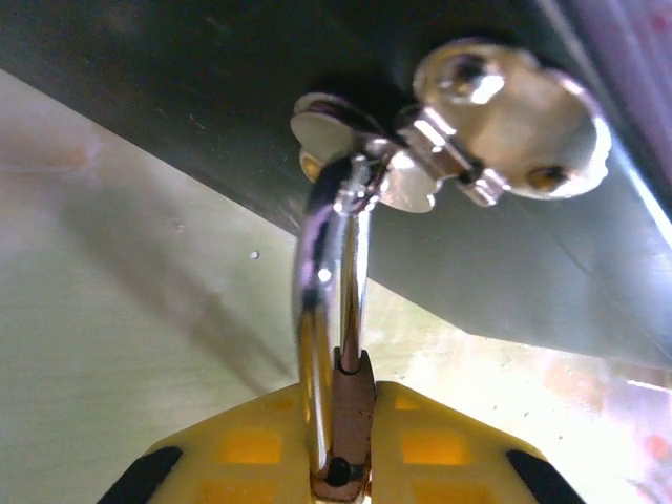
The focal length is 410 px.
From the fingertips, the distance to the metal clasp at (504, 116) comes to 7.0cm.
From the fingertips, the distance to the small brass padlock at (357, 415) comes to 1.7cm.
